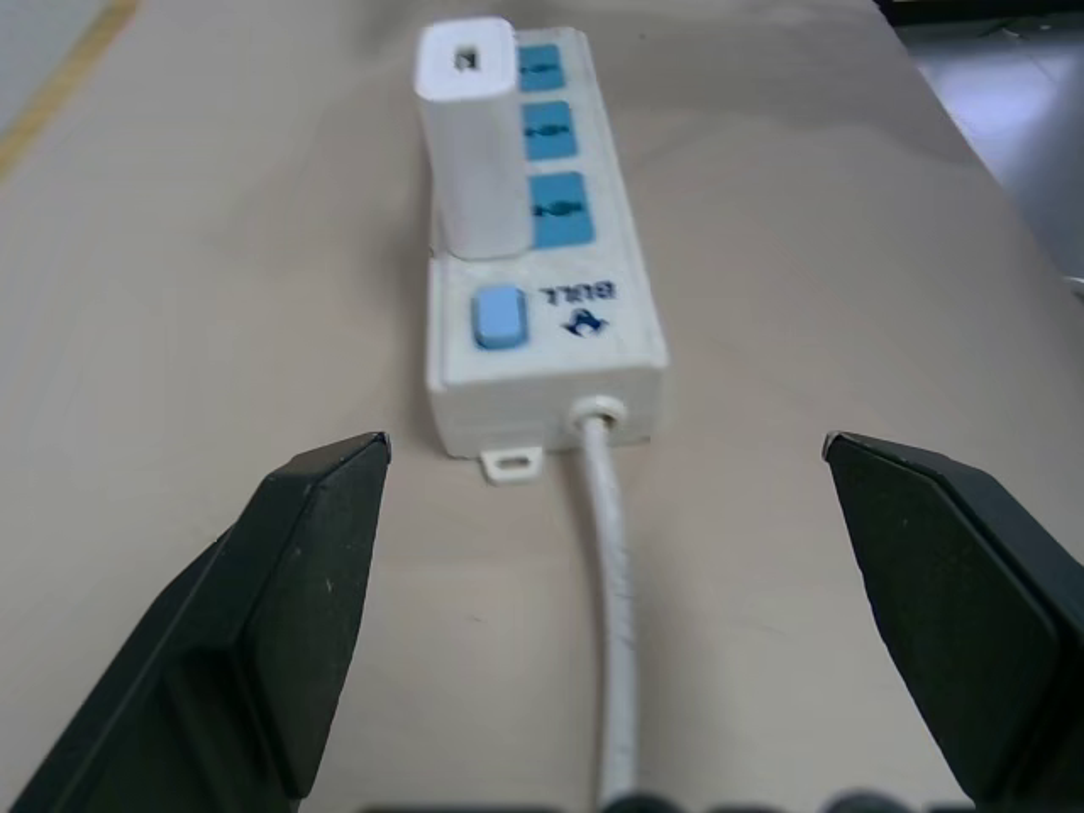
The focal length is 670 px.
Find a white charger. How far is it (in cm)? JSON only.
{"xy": [471, 136], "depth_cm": 15.4}
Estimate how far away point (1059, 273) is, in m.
0.218
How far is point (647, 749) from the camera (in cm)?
14.4
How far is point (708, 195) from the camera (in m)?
0.250
